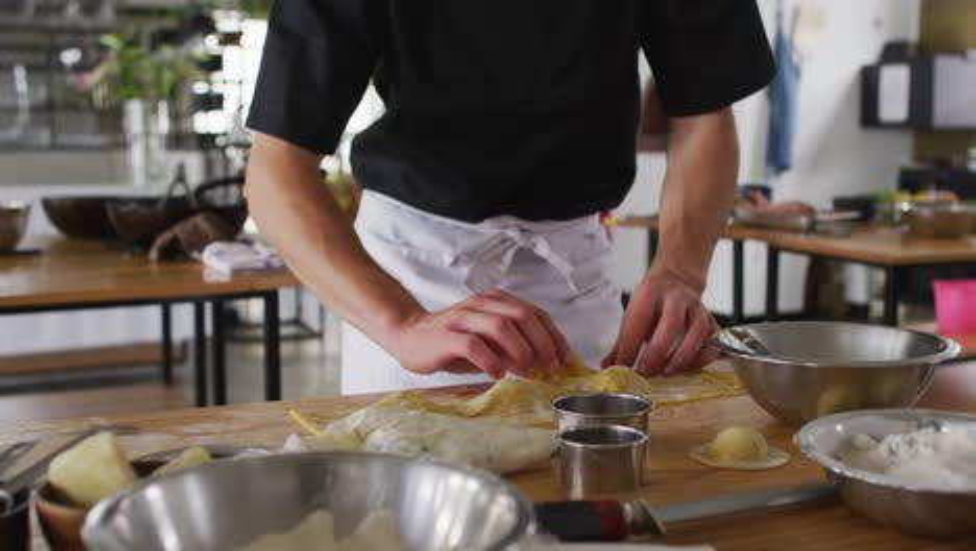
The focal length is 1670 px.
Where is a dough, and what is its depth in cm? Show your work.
Location: (572, 380)
Edge pixels: (380, 401), (735, 380)
Apparent size = √((735 - 380)² + (401 - 380)²) = 356 px
True size ≈ 36.2 cm
Depth = focal length · true size / apparent size = 1670 · 36.2 / 356 = 169.8 cm
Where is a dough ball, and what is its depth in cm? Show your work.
Location: (739, 451)
Edge pixels: (693, 449), (789, 456)
Apparent size = √((789 - 693)² + (456 - 449)²) = 96 px
True size ≈ 8.6 cm
Depth = focal length · true size / apparent size = 1670 · 8.6 / 96 = 149.6 cm
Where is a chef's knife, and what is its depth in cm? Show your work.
Location: (664, 514)
Edge pixels: (541, 524), (835, 493)
Apparent size = √((835 - 541)² + (524 - 493)²) = 296 px
True size ≈ 22.4 cm
Depth = focal length · true size / apparent size = 1670 · 22.4 / 296 = 126.4 cm
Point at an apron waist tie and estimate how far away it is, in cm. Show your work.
Location: (503, 257)
Edge pixels: (453, 264), (566, 259)
Apparent size = √((566 - 453)² + (264 - 259)²) = 113 px
True size ≈ 13.7 cm
Depth = focal length · true size / apparent size = 1670 · 13.7 / 113 = 202.5 cm
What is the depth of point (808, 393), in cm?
155.7
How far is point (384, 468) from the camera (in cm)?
122.6
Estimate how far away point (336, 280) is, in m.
1.800
